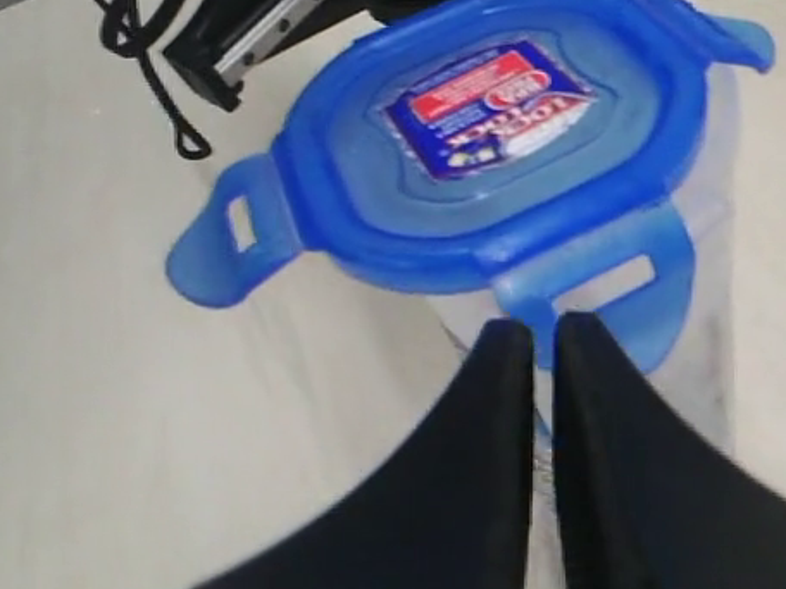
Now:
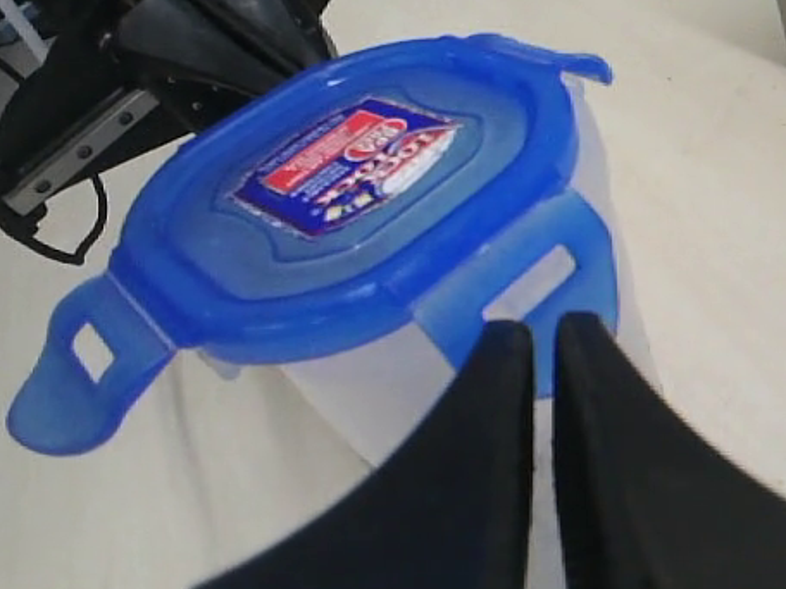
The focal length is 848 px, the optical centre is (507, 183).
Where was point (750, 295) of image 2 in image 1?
[780, 227]
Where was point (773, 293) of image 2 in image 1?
out of view
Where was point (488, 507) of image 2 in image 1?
on the gripper
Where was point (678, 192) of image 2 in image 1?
hidden
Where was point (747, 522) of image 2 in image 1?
on the gripper
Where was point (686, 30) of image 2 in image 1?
out of view
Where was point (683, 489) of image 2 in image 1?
on the gripper
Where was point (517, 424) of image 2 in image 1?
on the gripper
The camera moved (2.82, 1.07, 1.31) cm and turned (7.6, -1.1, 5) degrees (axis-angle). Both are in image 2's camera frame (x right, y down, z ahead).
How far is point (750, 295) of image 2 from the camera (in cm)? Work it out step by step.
Match in image 1: (780, 227)
Lens distortion: small
With the camera's turn undone = (780, 227) rotated by (-7.6, 1.1, -5) degrees = (810, 316)
Parallax in x = 810 - 750 = 60 px
Pixels from centre = 810 - 507 = 303 px
Depth = (focal length * move right - pixels from centre * move ahead) / parallax = (848 * 2.82 - 303 * 1.31) / 60 = (2391.36 - 396.93) / 60 = 1994.43 / 60 = 33.2 cm
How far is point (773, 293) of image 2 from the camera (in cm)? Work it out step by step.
Match in image 1: out of view, so can't triangulate
Estimated depth ≈ 33.5 cm
